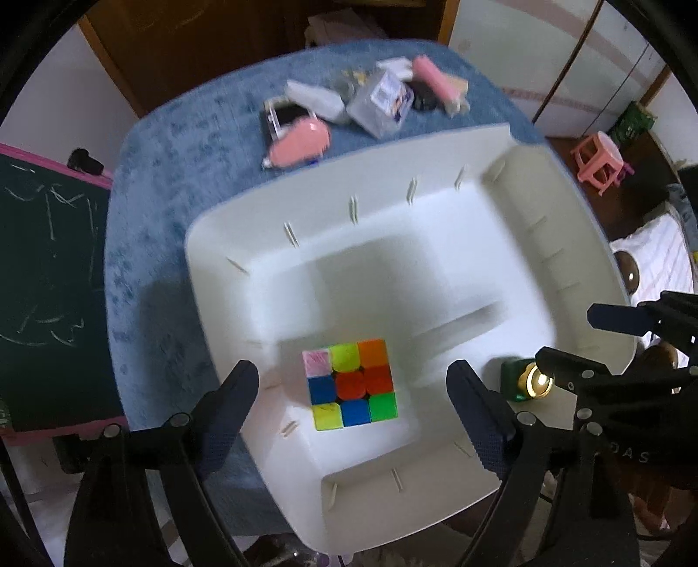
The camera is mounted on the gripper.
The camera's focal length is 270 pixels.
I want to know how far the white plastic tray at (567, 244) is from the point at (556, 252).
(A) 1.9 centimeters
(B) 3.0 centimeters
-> A
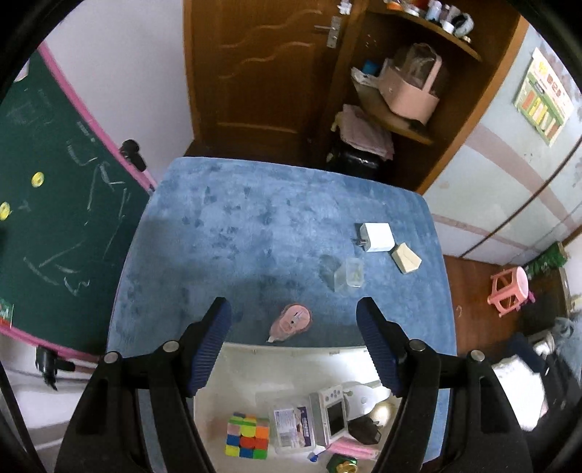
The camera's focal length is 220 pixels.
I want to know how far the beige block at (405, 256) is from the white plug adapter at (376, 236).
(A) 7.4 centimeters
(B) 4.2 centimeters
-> A
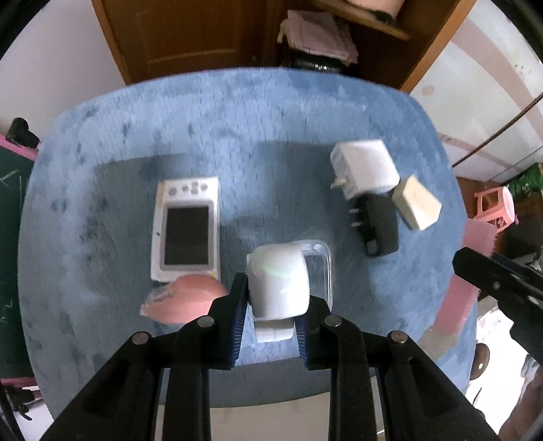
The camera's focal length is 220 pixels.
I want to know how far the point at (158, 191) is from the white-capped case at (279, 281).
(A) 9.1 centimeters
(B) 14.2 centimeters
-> B
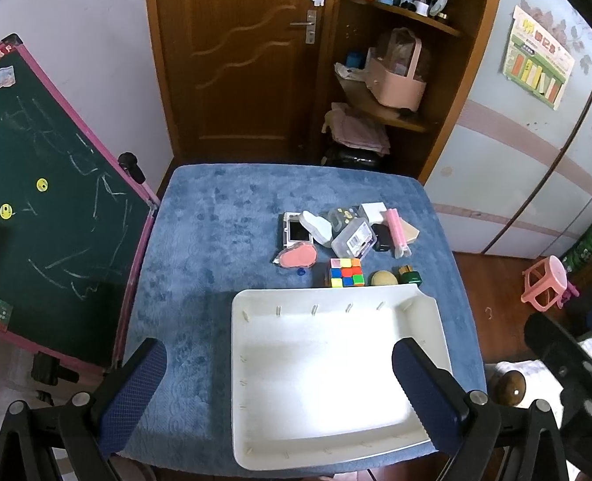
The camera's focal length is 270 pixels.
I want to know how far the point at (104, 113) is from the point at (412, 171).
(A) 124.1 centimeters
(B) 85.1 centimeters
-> A
